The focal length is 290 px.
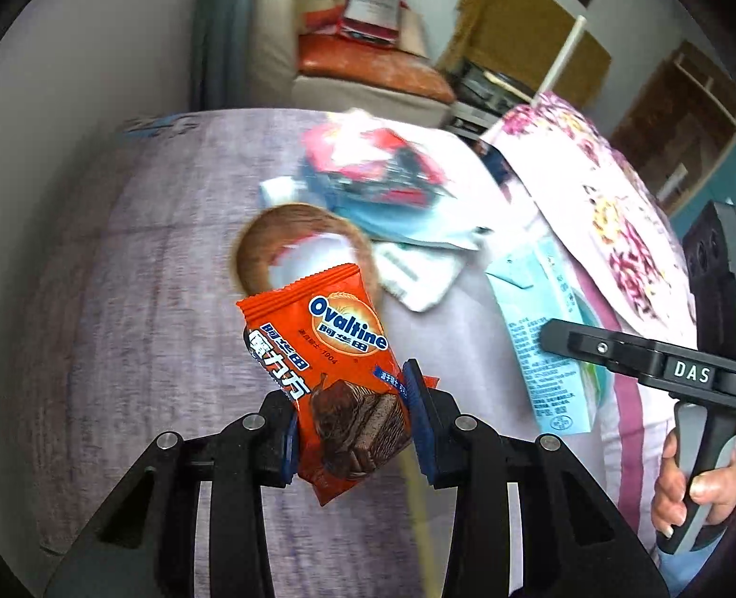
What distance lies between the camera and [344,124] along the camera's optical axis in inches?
6.88

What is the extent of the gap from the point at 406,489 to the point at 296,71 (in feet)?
3.654

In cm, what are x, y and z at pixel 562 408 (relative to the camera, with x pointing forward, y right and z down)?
(14.2, 12.1, 6.8)

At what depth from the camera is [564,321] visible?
136 mm

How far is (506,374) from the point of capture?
0.770 ft

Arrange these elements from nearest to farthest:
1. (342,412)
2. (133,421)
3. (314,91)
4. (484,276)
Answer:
1. (342,412)
2. (133,421)
3. (484,276)
4. (314,91)

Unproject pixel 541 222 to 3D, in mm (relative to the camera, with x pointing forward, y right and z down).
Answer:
(624, 439, -192)

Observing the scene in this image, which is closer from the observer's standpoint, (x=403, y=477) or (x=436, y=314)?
(x=403, y=477)

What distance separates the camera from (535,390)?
157mm

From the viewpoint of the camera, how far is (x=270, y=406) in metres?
0.086

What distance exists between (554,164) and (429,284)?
24.34 inches

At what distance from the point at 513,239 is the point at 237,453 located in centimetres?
37.0

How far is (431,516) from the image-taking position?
0.520ft

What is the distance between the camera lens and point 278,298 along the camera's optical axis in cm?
10.3

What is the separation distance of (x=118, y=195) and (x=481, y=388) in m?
0.390

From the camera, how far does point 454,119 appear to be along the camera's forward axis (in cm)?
126.0

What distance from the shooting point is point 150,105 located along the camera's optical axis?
17.25 inches

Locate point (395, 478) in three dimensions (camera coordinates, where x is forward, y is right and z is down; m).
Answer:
(0.168, 0.020, 0.120)

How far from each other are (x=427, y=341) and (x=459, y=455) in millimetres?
160

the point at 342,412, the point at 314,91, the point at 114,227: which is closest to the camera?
the point at 342,412

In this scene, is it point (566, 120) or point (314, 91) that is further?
point (314, 91)

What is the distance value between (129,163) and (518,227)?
1.638ft
